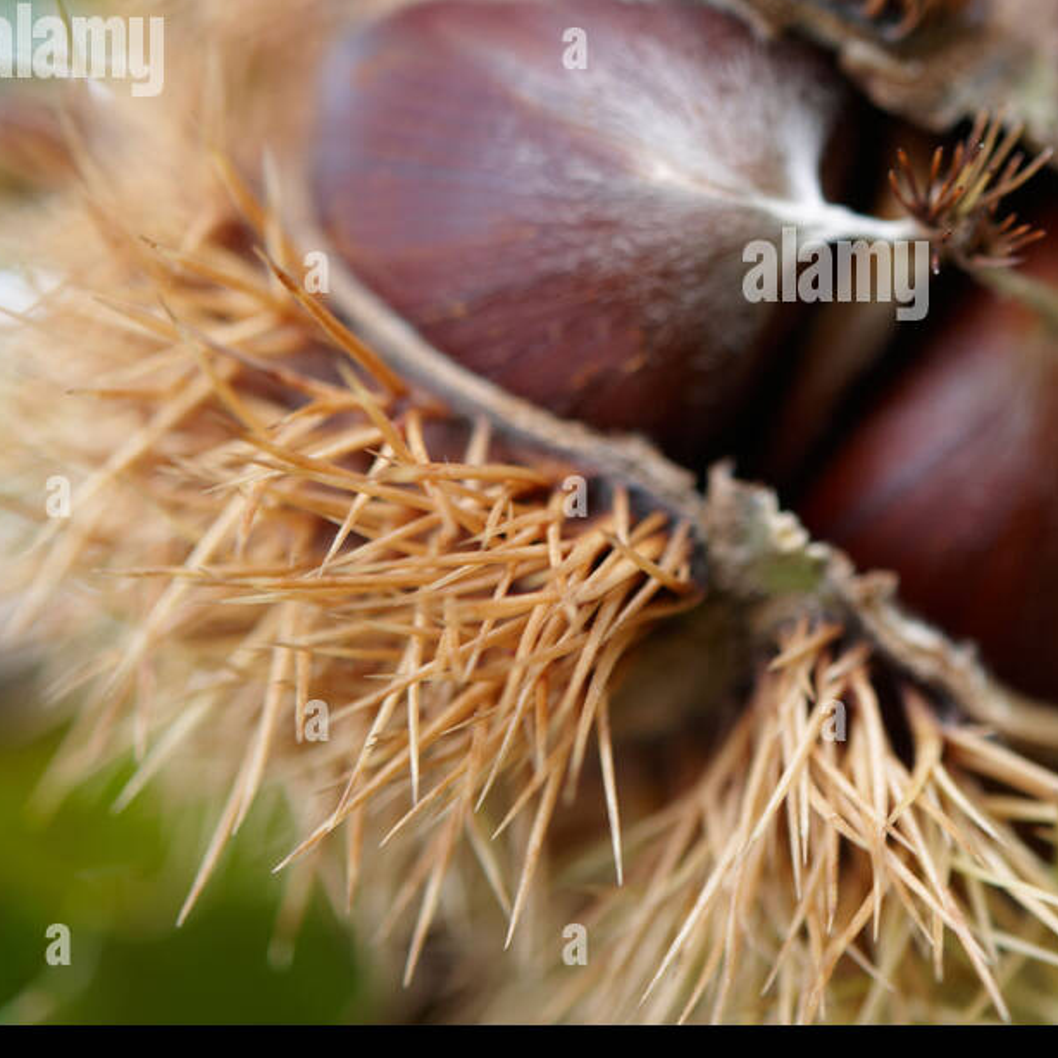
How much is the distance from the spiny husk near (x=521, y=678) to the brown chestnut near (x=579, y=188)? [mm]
24 mm
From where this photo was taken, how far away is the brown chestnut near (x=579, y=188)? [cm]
12.2 cm
